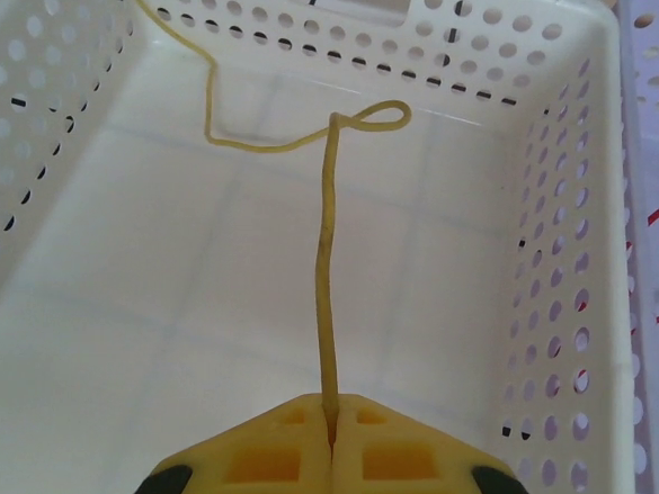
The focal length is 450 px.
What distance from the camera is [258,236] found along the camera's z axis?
0.230m

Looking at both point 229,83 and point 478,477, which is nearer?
point 478,477

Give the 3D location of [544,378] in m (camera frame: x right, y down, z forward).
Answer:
(0.082, 0.050, 0.168)

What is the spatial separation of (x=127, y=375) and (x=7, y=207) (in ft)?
0.309

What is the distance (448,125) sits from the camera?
269 millimetres

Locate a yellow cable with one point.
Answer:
[326,277]

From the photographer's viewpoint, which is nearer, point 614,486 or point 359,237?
point 614,486

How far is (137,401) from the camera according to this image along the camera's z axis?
19.2cm

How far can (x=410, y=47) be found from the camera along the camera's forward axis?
243 mm

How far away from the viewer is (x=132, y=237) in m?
0.223

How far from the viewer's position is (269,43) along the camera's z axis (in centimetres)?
26.1

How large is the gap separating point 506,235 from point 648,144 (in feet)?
0.405

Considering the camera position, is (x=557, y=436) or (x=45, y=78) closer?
(x=557, y=436)

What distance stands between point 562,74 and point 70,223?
0.260 meters

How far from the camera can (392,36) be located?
0.240m

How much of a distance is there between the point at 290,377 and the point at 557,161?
160 mm

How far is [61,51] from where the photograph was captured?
0.210 metres

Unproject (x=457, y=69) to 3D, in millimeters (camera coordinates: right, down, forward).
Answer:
(71, -98, 247)
